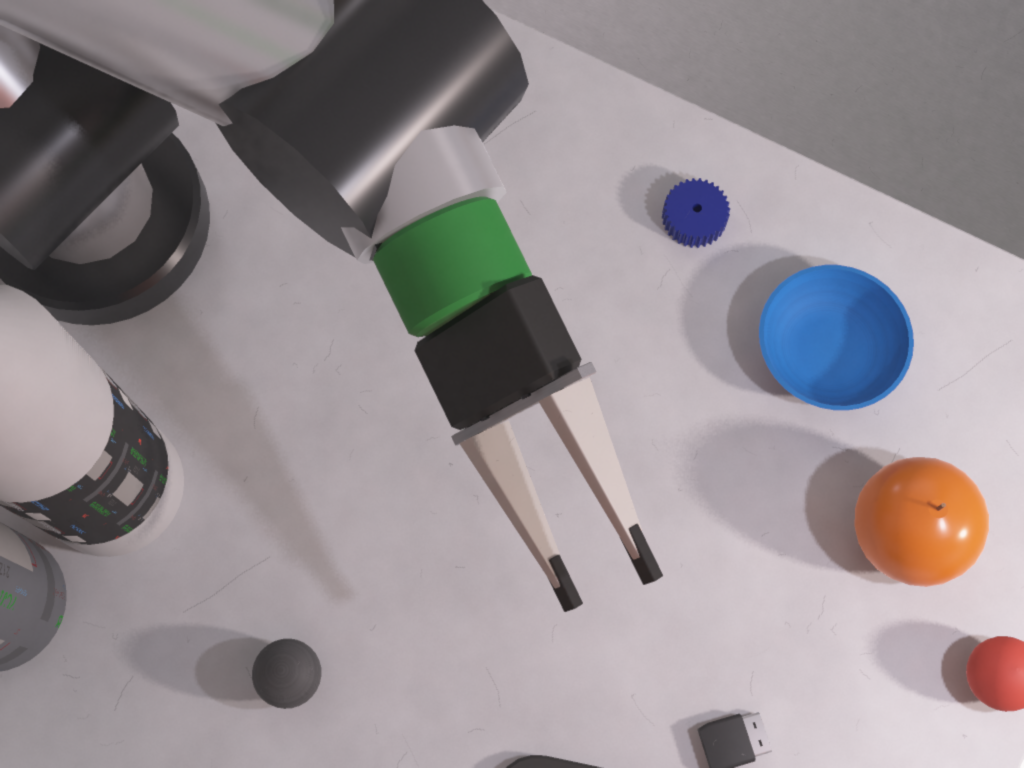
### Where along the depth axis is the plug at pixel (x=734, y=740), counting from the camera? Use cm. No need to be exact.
About 79 centimetres.

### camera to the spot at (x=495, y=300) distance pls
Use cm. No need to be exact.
About 66 centimetres.

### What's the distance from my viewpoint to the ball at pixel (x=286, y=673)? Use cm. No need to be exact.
About 77 centimetres.

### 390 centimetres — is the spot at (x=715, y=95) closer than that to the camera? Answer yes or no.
Yes.

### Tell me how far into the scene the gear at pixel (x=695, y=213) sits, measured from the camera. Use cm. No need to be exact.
About 88 centimetres.

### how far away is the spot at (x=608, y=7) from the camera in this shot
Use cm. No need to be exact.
About 177 centimetres.

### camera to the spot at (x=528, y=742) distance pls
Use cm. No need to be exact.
About 80 centimetres.

